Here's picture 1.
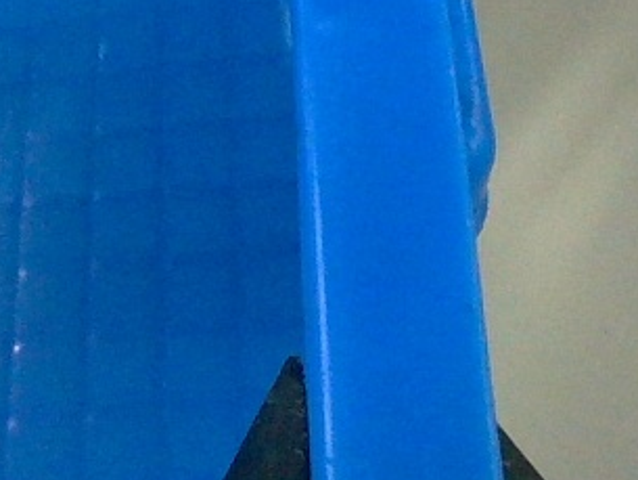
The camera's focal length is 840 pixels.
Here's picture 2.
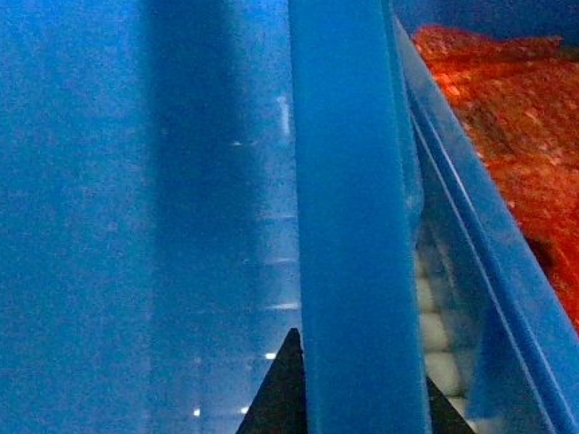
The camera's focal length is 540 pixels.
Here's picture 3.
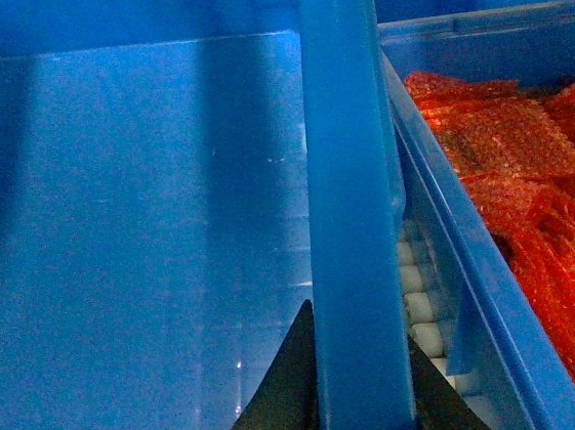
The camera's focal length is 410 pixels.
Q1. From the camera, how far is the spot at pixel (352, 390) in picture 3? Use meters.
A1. 0.066

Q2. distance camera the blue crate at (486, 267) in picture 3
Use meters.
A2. 0.196

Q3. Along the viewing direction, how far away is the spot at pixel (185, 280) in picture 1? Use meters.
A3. 0.234

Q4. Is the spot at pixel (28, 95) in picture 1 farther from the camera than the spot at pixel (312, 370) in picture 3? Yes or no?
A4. yes

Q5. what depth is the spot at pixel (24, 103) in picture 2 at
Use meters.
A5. 0.274

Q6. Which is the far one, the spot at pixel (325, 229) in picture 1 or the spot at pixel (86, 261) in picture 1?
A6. spot at pixel (86, 261) in picture 1

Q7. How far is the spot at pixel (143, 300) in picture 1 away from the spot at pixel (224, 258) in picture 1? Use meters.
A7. 0.025

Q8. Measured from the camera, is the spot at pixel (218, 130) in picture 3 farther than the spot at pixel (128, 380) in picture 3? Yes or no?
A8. yes

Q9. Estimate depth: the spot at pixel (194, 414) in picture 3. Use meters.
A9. 0.207

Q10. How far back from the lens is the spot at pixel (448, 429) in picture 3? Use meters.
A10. 0.071

